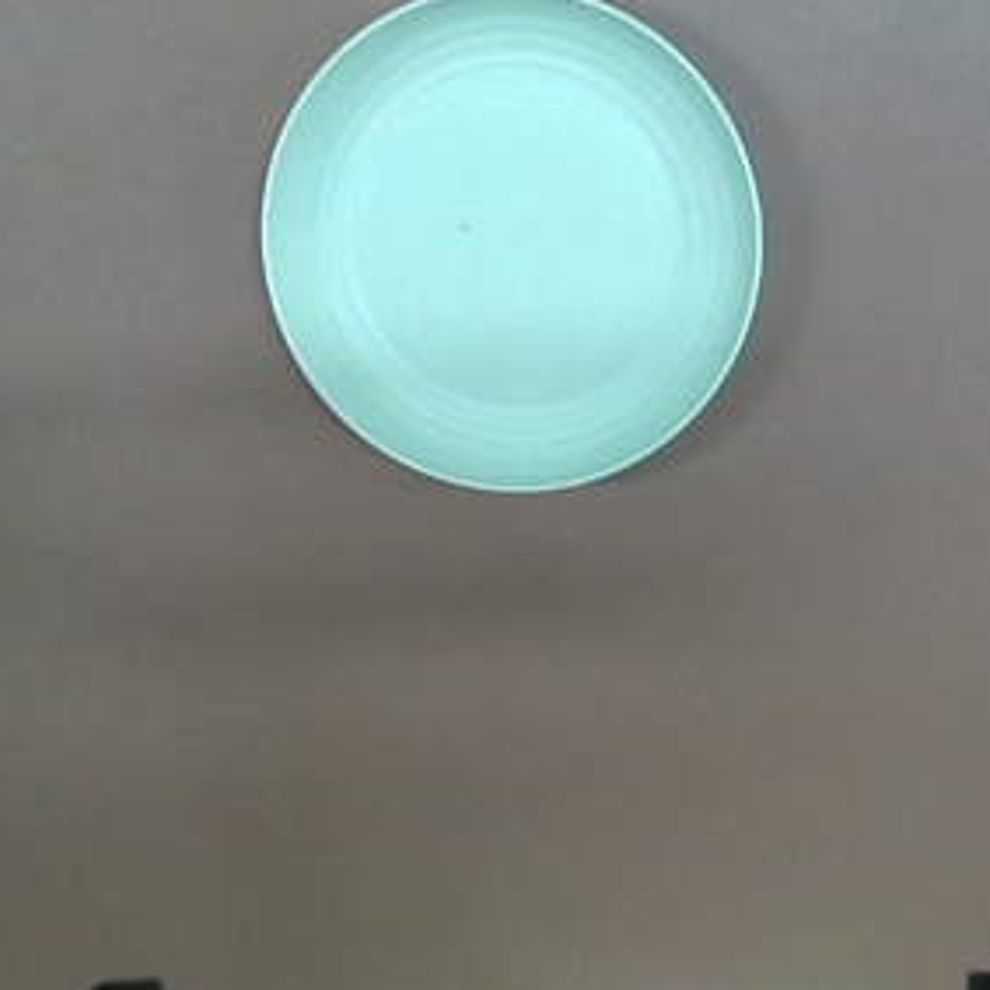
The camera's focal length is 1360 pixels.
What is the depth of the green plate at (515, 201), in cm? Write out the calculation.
Real span ≈ 22.4 cm
Edge pixels: (264, 237), (760, 237)
Apparent span = 760 - 264 = 496 px
Depth = focal length × real span / apparent span = 1360 × 22.4 / 496 = 61.4 cm
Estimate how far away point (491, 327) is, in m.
0.632
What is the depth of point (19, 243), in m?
0.636
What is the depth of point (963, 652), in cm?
67.3
